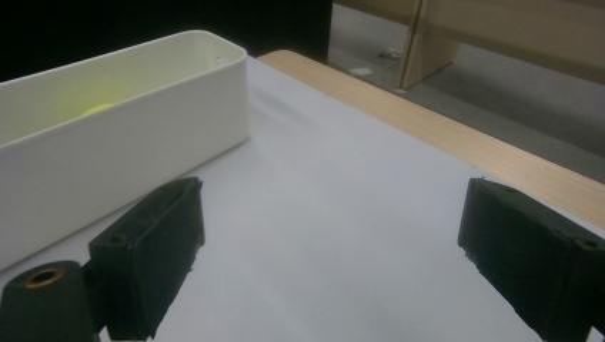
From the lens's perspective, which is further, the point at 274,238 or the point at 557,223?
the point at 274,238

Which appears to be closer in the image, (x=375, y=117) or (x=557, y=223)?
(x=557, y=223)

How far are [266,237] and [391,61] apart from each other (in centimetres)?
198.3

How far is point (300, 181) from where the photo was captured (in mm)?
299

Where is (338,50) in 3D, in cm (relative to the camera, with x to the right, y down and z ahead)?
(25.4, -83.0, 213.6)

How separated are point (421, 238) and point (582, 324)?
7.59 inches

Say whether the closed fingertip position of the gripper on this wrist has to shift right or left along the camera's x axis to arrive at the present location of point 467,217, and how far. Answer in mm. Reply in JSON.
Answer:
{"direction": "right", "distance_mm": 42}

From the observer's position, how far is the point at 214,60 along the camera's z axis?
336mm

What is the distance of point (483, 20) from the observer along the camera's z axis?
133.5 cm

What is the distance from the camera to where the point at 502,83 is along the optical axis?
1.817 m

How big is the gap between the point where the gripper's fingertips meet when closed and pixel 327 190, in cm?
18.0

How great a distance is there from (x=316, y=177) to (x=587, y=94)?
7.123ft

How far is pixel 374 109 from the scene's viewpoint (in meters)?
0.430

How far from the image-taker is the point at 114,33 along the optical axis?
41.13 inches

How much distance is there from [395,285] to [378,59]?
6.638ft

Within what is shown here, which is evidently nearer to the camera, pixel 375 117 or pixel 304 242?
pixel 304 242

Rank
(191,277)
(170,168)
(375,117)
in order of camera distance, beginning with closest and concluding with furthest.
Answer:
1. (191,277)
2. (170,168)
3. (375,117)

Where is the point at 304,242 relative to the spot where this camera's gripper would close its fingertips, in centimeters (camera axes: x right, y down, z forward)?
(-0.7, 5.2, 13.8)

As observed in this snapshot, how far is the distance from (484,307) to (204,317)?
0.192 m

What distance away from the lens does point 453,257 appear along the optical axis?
0.240 meters

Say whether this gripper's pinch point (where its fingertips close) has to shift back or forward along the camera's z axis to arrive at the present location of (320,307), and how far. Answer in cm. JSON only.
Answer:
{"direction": "forward", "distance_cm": 10.1}

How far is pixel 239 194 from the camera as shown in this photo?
0.287m

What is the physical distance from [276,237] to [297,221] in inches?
0.93

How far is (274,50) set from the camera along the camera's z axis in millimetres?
1519

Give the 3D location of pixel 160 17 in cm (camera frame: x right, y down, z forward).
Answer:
(-50.9, -55.2, 110.9)

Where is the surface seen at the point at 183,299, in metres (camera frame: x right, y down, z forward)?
(-0.083, 0.091, 0.216)

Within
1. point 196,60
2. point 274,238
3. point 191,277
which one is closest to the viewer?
point 191,277
